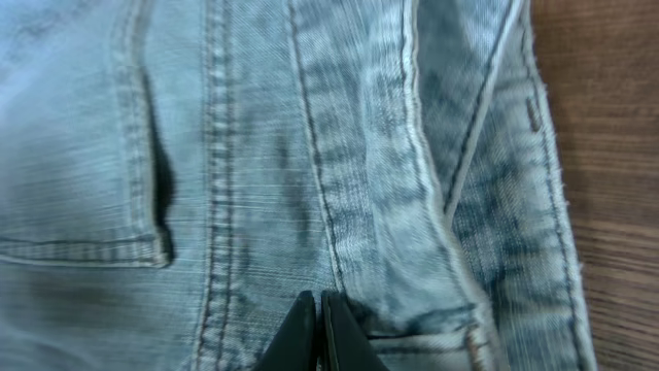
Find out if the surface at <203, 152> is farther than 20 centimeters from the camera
No.
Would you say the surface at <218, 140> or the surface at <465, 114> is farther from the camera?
The surface at <218, 140>.
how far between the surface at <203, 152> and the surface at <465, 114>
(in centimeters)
About 9.5 centimeters.
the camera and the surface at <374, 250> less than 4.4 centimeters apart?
No.
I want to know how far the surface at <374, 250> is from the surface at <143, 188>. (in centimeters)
About 9.6 centimeters.
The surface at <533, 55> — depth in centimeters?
About 10.1 centimeters.
